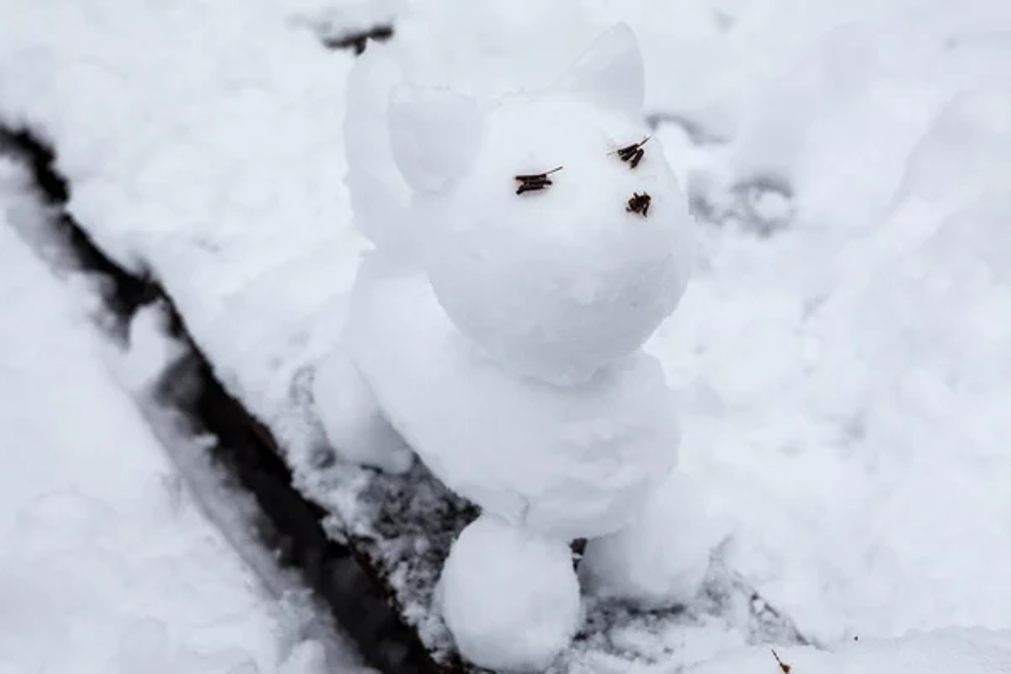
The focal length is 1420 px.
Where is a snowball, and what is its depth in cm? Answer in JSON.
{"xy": [511, 415], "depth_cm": 60.1}
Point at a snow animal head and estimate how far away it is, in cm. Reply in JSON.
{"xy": [551, 235], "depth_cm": 53.1}
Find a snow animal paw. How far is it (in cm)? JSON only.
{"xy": [654, 551], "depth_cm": 66.1}
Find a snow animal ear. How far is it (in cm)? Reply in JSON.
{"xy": [433, 135], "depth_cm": 55.1}
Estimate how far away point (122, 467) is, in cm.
75.1
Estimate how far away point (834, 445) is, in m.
0.82
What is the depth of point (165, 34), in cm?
98.7
